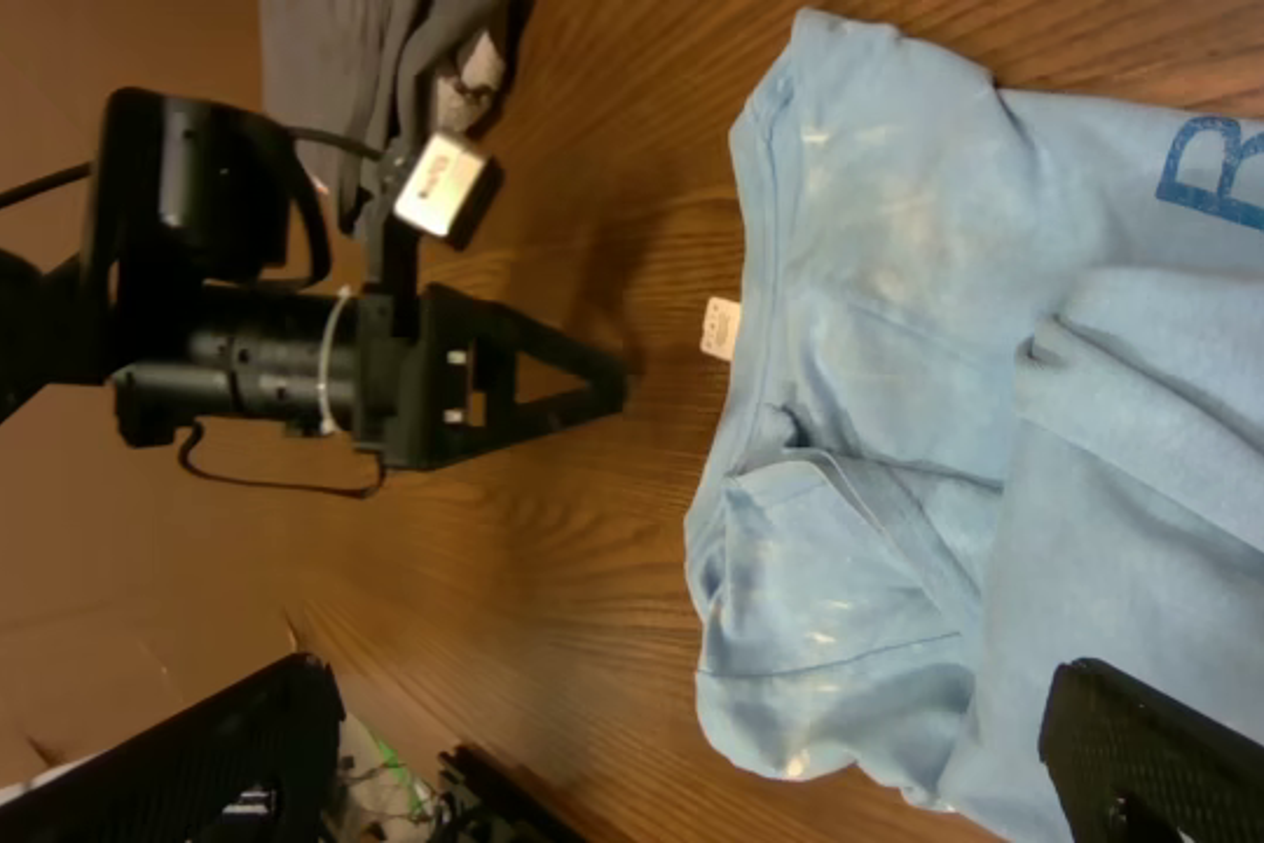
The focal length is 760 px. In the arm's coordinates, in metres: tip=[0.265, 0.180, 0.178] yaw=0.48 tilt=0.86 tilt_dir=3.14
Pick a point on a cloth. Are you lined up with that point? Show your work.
Cloth: pixel (1080, 453)
Where the gripper would land if lowered vertically: (1091, 532)
Gap right in the image ≈ -0.004 m
Gap up in the image ≈ 0.020 m
Image right, in the arm's axes = (cos(yaw), sin(yaw)) = (cos(0.48), sin(0.48)) = (0.887, 0.462)
Image up, in the arm's axes = (-sin(yaw), cos(yaw)) = (-0.462, 0.887)
Move = gap right * image right + gap up * image up = -0.004 * (0.887, 0.462) + 0.020 * (-0.462, 0.887) = (-0.013, 0.016) m
Target = tip + move = (0.265, 0.180) + (-0.013, 0.016) = (0.252, 0.196) m
Distance to move = sqrt((-0.013)^2 + 0.016^2) = 0.021 m
Lined up (within 0.02 m)? 0.021 >= 0.02, so no
